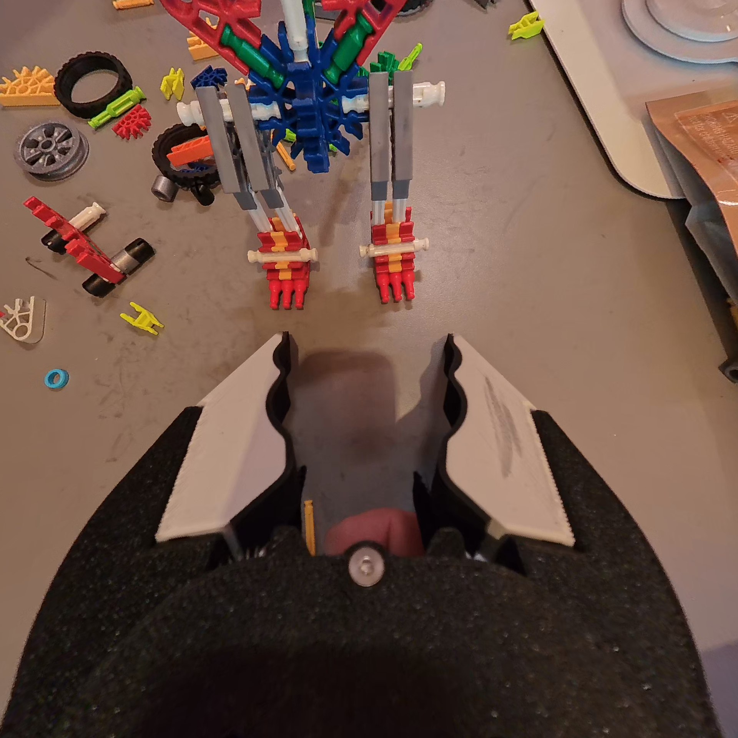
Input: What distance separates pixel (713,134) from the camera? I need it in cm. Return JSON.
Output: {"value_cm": 15.5}
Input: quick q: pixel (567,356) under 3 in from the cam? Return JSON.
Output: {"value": false}
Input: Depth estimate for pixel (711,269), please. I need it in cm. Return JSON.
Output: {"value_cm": 15.4}
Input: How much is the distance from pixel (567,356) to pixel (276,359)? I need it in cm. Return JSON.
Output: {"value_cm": 13.4}
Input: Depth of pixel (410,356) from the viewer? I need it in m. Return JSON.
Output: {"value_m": 0.152}
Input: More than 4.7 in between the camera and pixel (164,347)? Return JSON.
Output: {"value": true}
